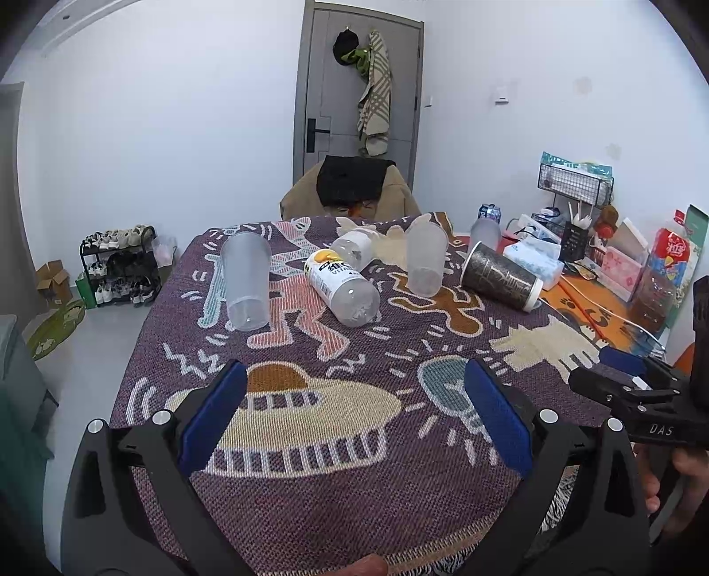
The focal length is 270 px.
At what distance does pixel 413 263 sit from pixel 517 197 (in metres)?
0.998

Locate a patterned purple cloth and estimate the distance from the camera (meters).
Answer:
[336, 478], 0.180 meters

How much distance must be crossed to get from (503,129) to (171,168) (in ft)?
6.573

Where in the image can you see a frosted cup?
(246, 280)

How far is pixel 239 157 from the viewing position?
155.1cm

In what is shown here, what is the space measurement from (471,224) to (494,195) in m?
0.253

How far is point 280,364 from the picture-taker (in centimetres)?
28.9

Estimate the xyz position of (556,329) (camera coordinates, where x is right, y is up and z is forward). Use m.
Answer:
(0.337, -0.077, 0.361)

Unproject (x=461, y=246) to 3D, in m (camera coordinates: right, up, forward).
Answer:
(0.277, 0.097, 0.670)

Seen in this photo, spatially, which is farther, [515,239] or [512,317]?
[515,239]

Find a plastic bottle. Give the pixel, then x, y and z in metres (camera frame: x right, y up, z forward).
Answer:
[341, 286], at (-0.017, -0.003, 0.343)

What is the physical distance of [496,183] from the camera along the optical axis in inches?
46.81

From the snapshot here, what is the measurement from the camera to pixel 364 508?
0.157 meters

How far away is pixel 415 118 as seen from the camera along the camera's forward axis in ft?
5.722

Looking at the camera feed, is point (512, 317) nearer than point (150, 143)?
Yes

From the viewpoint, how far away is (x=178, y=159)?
1397 mm

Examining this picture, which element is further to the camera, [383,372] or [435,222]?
[435,222]

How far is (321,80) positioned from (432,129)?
836 millimetres

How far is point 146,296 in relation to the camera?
4.960ft

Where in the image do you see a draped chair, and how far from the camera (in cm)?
[349,186], 110.8 cm

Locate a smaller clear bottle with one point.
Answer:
[352, 250]

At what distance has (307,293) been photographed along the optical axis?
1.395 ft
